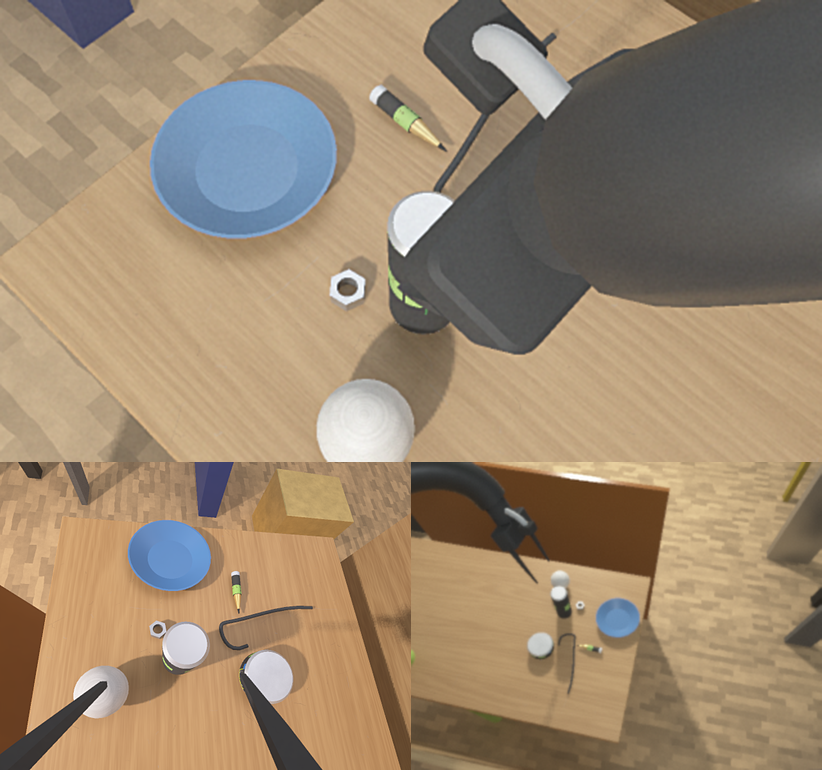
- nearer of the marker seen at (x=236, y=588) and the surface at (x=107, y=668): surface at (x=107, y=668)
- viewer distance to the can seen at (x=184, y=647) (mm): 233
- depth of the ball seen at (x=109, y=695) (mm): 267
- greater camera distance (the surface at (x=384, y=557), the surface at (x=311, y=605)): surface at (x=384, y=557)
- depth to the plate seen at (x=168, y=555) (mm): 413
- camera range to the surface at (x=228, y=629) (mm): 392
